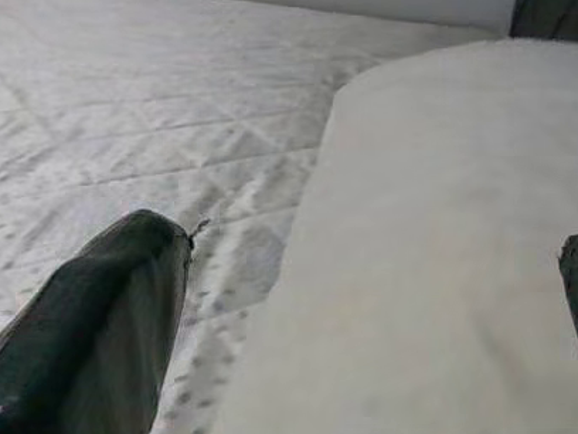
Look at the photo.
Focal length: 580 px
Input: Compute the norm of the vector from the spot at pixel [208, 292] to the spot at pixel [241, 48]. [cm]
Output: 65.6 cm
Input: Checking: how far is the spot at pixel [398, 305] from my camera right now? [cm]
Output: 18.7 cm
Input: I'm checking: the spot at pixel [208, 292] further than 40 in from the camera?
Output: No
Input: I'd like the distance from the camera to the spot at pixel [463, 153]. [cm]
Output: 25.5 cm
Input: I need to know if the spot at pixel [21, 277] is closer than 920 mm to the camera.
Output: Yes
